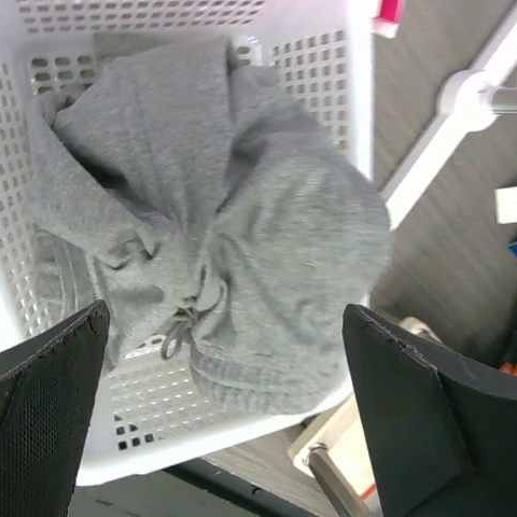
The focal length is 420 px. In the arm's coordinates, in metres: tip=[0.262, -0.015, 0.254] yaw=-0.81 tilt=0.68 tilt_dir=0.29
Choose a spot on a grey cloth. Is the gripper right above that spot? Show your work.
Grey cloth: pixel (190, 189)
Where the gripper would land: (187, 264)
Offset right in the image: about 0.005 m
Offset up in the image: about 0.035 m
Image right, in the arm's axes = (cos(yaw), sin(yaw)) = (cos(-0.81), sin(-0.81)) = (0.689, -0.724)
Image up, in the arm's axes = (-sin(yaw), cos(yaw)) = (0.724, 0.689)
Move = offset right * image right + offset up * image up = 0.005 * (0.689, -0.724) + 0.035 * (0.724, 0.689) = (0.029, 0.020) m
Target = tip + move = (0.262, -0.015) + (0.029, 0.020) = (0.291, 0.005) m
Distance to move = sqrt(0.029^2 + 0.020^2) = 0.035 m
Lined up (within 0.02 m)? 0.035 >= 0.02, so no
